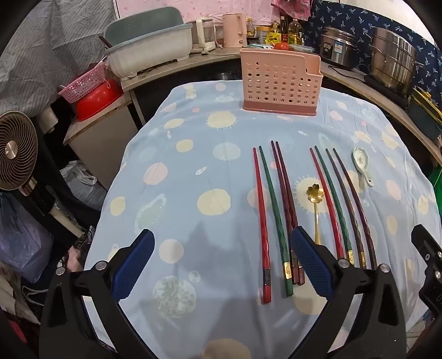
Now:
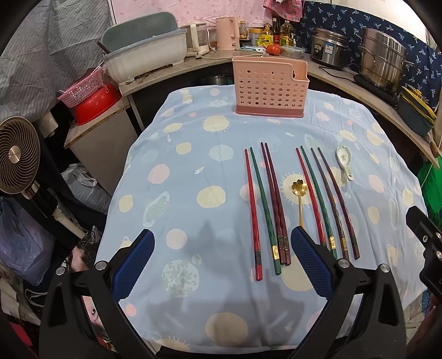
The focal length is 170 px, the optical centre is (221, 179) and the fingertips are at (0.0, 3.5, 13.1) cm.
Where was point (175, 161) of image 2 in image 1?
[174, 160]
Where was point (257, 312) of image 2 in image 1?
[263, 339]
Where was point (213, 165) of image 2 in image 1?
[217, 165]
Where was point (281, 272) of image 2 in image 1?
[293, 293]
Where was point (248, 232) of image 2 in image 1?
[255, 246]
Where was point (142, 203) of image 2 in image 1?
[135, 206]
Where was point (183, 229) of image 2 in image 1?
[179, 239]
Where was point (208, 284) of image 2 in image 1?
[207, 304]
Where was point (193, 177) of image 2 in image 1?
[194, 179]
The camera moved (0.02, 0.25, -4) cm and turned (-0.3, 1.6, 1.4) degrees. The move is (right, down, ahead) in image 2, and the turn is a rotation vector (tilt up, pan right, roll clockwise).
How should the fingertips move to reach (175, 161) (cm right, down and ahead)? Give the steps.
In image 1: (174, 160)
Lens distortion: small
Corrected for the turn = (174, 160) rotated by (0.3, -1.6, -1.4) degrees = (168, 160)
Parallax in x = 168 - 175 = -7 px, too small to triangulate
Depth: about 32.8 cm
Right of the camera: about -9.2 cm
Down from the camera: about -3.5 cm
From the fingertips = (right, down, depth) - fingertips = (-9.2, -3.5, 32.8) - (0.0, 3.5, 13.1) = (-9.2, -7.0, 19.7) cm
Between the fingers? no
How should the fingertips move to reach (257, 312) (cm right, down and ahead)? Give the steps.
In image 1: (263, 339)
Lens distortion: too large to triangulate
Depth: about 15.5 cm
Right of the camera: about 4.3 cm
Down from the camera: about 16.0 cm
From the fingertips = (right, down, depth) - fingertips = (4.3, 16.0, 15.5) - (0.0, 3.5, 13.1) = (4.3, 12.5, 2.4) cm
Between the fingers? no
